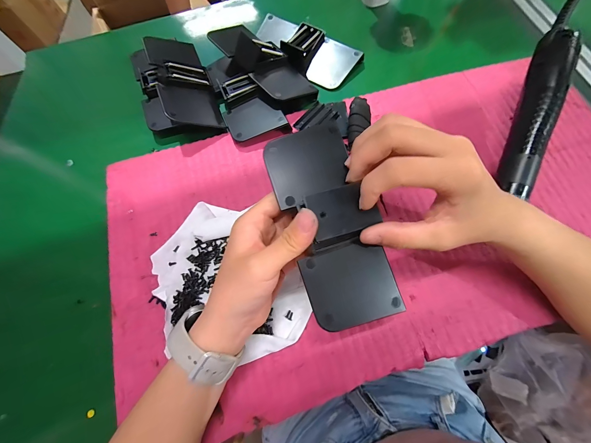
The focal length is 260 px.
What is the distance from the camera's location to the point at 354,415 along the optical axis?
1.153ft

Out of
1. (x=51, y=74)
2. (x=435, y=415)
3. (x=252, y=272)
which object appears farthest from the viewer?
(x=51, y=74)

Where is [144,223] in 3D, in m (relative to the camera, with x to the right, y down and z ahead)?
(-0.177, 0.002, 0.300)

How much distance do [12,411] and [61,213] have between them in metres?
0.278

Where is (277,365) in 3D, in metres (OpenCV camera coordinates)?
(-0.018, 0.140, 0.249)

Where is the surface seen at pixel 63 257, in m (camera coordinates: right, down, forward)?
(-0.382, 0.060, 0.423)

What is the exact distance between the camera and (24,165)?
1.280 feet

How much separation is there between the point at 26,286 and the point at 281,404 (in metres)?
0.391

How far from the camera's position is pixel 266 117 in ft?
1.062

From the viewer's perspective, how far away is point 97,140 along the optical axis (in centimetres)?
50.5

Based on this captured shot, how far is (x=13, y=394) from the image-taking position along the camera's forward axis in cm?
31.1

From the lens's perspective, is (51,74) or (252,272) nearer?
(252,272)

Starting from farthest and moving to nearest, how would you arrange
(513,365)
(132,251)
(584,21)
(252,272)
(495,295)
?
(584,21) > (513,365) > (132,251) > (495,295) > (252,272)

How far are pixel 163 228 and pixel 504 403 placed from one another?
84.9 cm

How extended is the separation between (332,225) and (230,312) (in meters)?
0.099

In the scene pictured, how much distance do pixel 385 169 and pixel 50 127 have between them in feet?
1.812

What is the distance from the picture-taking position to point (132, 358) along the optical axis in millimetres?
255

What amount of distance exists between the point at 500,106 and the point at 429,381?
418 mm

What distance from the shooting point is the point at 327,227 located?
0.189 metres

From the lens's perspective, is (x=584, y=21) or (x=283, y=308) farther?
(x=584, y=21)

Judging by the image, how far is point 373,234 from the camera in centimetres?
18.4

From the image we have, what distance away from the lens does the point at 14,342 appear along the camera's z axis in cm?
32.2

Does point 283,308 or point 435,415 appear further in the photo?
point 435,415
